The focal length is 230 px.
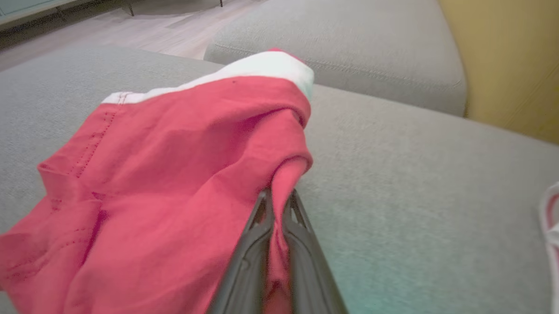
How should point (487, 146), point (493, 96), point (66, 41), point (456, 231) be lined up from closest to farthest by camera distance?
point (456, 231) → point (487, 146) → point (493, 96) → point (66, 41)

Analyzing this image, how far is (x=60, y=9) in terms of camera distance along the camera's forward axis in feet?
5.541

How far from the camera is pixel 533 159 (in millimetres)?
211

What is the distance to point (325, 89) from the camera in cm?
29.9

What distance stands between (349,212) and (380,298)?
5.3 centimetres

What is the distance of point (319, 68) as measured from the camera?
451 mm

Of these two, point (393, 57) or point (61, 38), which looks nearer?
point (393, 57)

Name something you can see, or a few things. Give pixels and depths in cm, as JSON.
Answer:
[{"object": "red garment", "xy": [172, 176], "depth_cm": 12.3}]

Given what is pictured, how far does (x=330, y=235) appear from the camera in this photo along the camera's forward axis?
14.1 cm

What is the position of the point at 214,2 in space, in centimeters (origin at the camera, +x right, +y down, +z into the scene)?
(-58.6, -139.4, 215.2)

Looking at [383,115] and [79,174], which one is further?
[383,115]

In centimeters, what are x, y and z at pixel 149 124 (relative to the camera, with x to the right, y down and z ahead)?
(-7.5, -1.9, 13.4)

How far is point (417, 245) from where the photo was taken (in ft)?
0.451

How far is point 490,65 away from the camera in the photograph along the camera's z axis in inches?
16.38

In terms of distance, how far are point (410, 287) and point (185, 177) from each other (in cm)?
13.7

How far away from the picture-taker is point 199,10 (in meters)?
1.944

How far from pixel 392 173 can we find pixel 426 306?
95 millimetres

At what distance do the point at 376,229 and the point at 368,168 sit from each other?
0.054m
